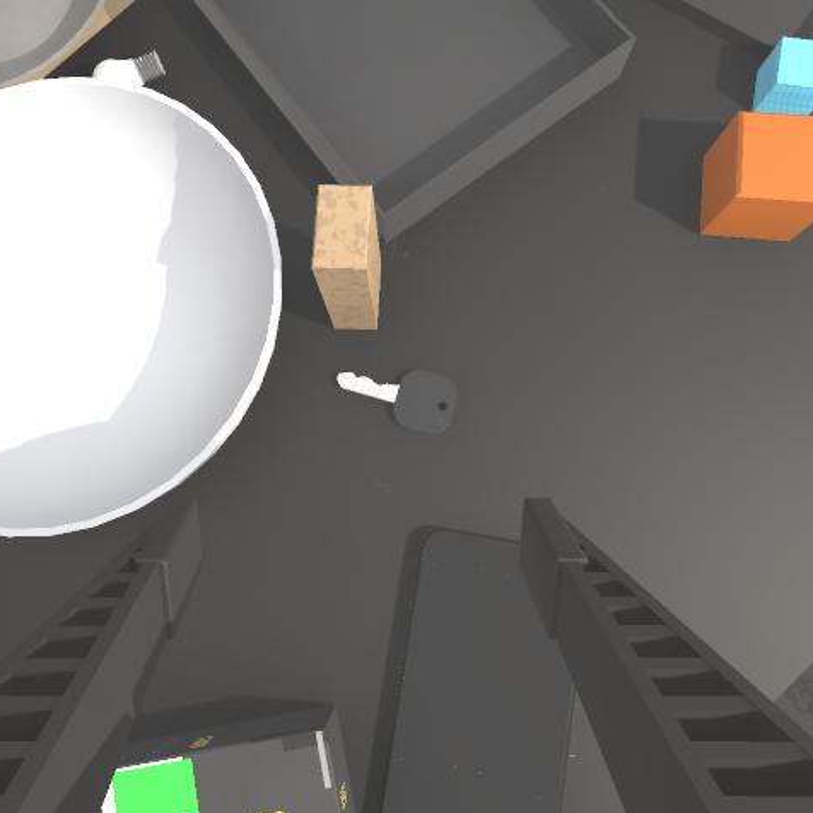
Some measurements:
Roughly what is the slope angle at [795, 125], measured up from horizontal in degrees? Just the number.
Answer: 1
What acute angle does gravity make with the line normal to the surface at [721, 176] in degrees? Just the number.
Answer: 90
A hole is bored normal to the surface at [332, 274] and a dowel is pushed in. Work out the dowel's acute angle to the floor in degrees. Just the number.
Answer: 2
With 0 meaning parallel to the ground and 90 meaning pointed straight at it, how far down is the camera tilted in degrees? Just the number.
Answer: 79
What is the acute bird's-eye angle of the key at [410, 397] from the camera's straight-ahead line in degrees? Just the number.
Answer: 71
